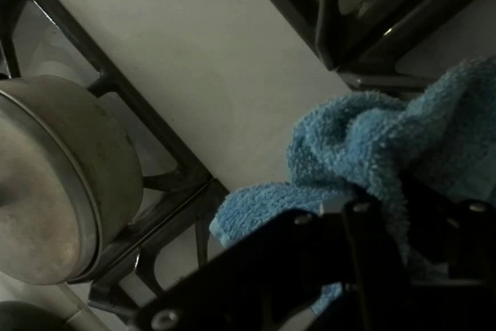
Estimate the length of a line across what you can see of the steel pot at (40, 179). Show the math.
True size ≈ 15.6 cm
Opposite edges: (40, 76), (40, 284)
Apparent size = 284 − 76 = 208 px
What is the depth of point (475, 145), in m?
0.152
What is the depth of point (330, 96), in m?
0.278
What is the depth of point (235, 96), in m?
0.306
